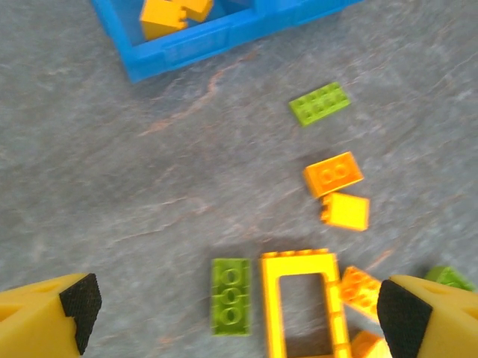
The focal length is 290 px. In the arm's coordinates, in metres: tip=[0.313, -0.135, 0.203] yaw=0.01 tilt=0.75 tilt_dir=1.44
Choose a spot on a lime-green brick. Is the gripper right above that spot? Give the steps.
Lime-green brick: at (445, 275)
Going straight down, the gripper lands at: (216, 275)
Gap right in the image: about 0.218 m
Gap up in the image: about -0.003 m
Image right, in the arm's axes = (cos(yaw), sin(yaw)) = (cos(0.01), sin(0.01)) = (1.000, 0.010)
Image up, in the arm's axes = (-sin(yaw), cos(yaw)) = (-0.010, 1.000)
Move = gap right * image right + gap up * image up = 0.218 * (1.000, 0.010) + (-0.003) * (-0.010, 1.000) = (0.218, -0.001) m
Target = tip + move = (0.313, -0.135) + (0.218, -0.001) = (0.531, -0.136) m
Distance to move = sqrt(0.218^2 + (-0.001)^2) = 0.218 m
Lined up (within 0.02 m)? 0.218 >= 0.02, so no
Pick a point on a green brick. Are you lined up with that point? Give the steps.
Green brick: at (327, 100)
Going straight down, the gripper lands at: (216, 275)
Gap right in the image: about 0.123 m
Gap up in the image: about 0.186 m
Image right, in the arm's axes = (cos(yaw), sin(yaw)) = (cos(0.01), sin(0.01)) = (1.000, 0.010)
Image up, in the arm's axes = (-sin(yaw), cos(yaw)) = (-0.010, 1.000)
Move = gap right * image right + gap up * image up = 0.123 * (1.000, 0.010) + 0.186 * (-0.010, 1.000) = (0.121, 0.187) m
Target = tip + move = (0.313, -0.135) + (0.121, 0.187) = (0.434, 0.052) m
Distance to move = sqrt(0.121^2 + 0.187^2) = 0.223 m
Lined up (within 0.02 m)? 0.223 >= 0.02, so no
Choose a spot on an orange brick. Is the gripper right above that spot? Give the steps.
Orange brick: at (336, 173)
Going straight down, the gripper lands at: (216, 275)
Gap right in the image: about 0.119 m
Gap up in the image: about 0.097 m
Image right, in the arm's axes = (cos(yaw), sin(yaw)) = (cos(0.01), sin(0.01)) = (1.000, 0.010)
Image up, in the arm's axes = (-sin(yaw), cos(yaw)) = (-0.010, 1.000)
Move = gap right * image right + gap up * image up = 0.119 * (1.000, 0.010) + 0.097 * (-0.010, 1.000) = (0.118, 0.098) m
Target = tip + move = (0.313, -0.135) + (0.118, 0.098) = (0.431, -0.037) m
Distance to move = sqrt(0.118^2 + 0.098^2) = 0.153 m
Lined up (within 0.02 m)? 0.153 >= 0.02, so no
